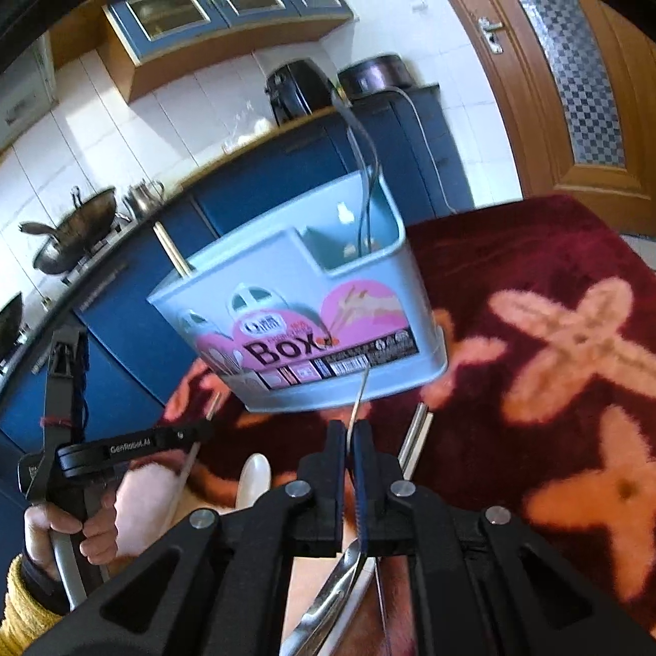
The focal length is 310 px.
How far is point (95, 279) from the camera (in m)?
0.494
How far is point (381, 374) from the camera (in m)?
0.216
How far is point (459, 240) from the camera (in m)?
0.336
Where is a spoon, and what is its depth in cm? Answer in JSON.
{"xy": [253, 477], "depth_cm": 19.8}
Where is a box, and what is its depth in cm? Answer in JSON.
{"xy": [294, 323], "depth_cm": 18.8}
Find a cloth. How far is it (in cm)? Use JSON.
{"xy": [597, 403], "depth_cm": 13.6}
